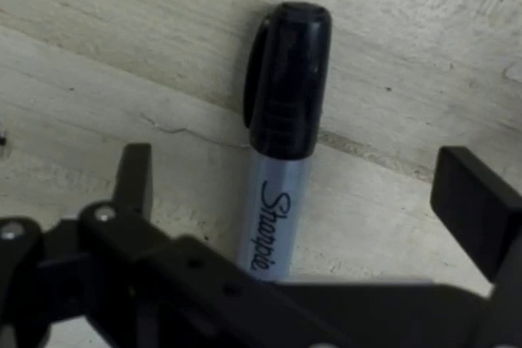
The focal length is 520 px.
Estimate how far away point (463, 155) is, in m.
0.149
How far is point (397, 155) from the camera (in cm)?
20.0
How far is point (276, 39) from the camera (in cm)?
16.5
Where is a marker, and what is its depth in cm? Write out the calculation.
Pixel: (289, 51)
Opposite edges: (249, 136), (314, 145)
Size in the image = sqrt((314 - 249)**2 + (145 - 136)**2) = 66 px
Real size ~ 2.2 cm
Depth = focal length * real size / size in the image = 520 * 2.2 / 66 = 17.3 cm
